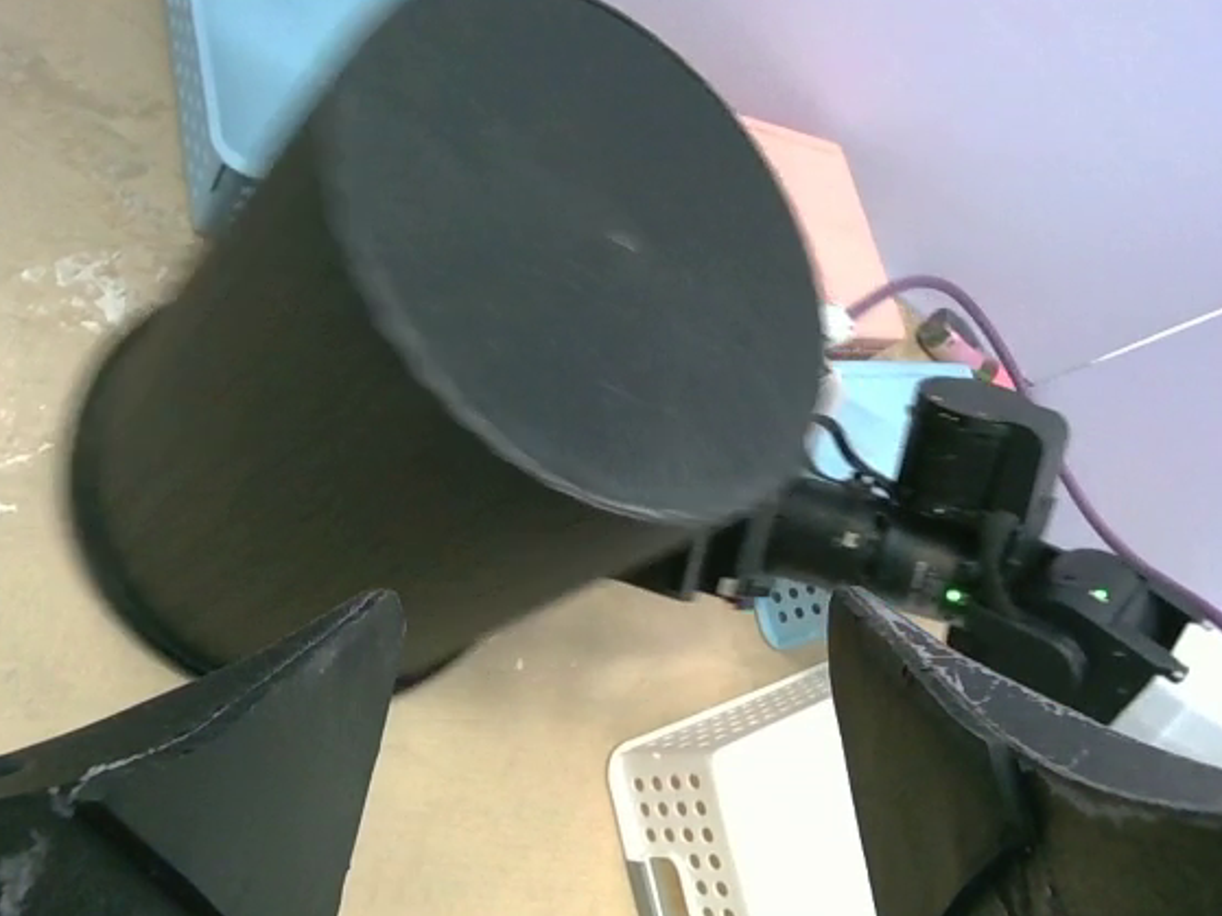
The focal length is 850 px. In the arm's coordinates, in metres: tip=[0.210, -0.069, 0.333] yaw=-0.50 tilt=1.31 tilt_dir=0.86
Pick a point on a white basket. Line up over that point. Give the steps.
White basket: pixel (733, 807)
Where the gripper would land: (198, 747)
Gap right in the picture ~ 0.253 m
Gap up in the picture ~ -0.023 m
Picture right, in the arm's axes = (cos(yaw), sin(yaw)) = (cos(-0.50), sin(-0.50)) = (0.878, -0.479)
Picture up, in the arm's axes = (-sin(yaw), cos(yaw)) = (0.479, 0.878)
Move = gap right * picture right + gap up * picture up = 0.253 * (0.878, -0.479) + (-0.023) * (0.479, 0.878) = (0.211, -0.141) m
Target = tip + move = (0.210, -0.069) + (0.211, -0.141) = (0.421, -0.210) m
Distance to move = sqrt(0.211**2 + (-0.141)**2) = 0.254 m
Lined up already (within 0.02 m)? 0.254 >= 0.02, so no
